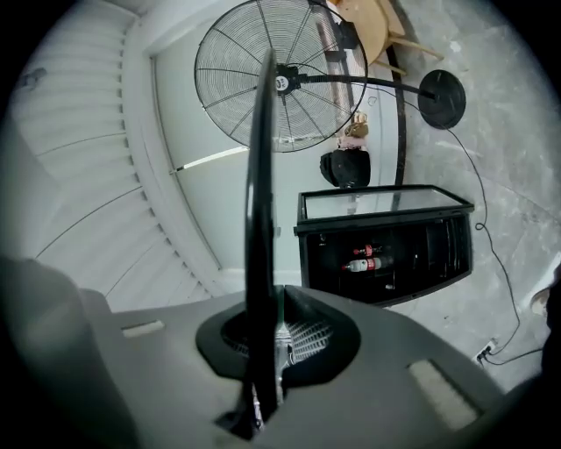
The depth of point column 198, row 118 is 1052 mm.
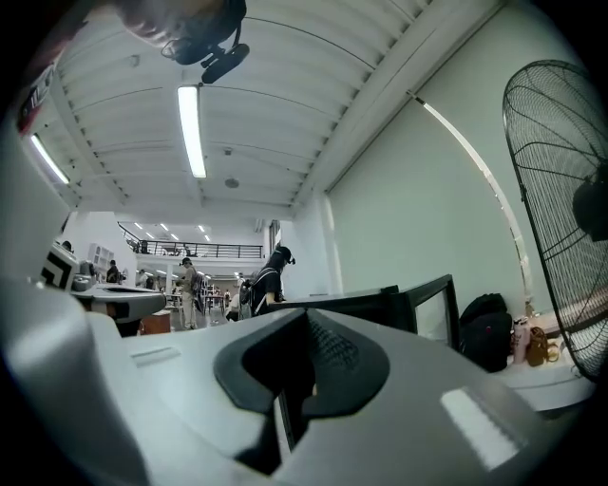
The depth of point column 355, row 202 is 1669 mm.
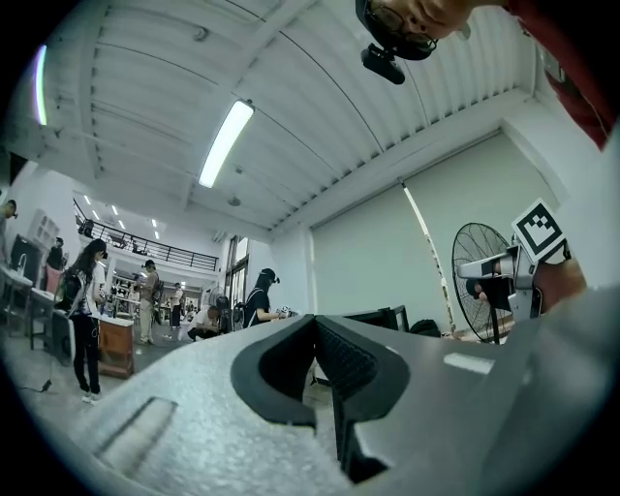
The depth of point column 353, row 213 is 2220 mm.
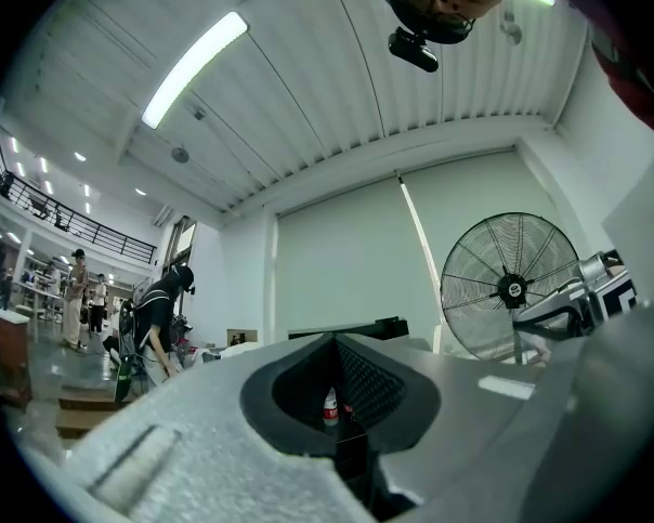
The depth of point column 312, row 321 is 1667 mm.
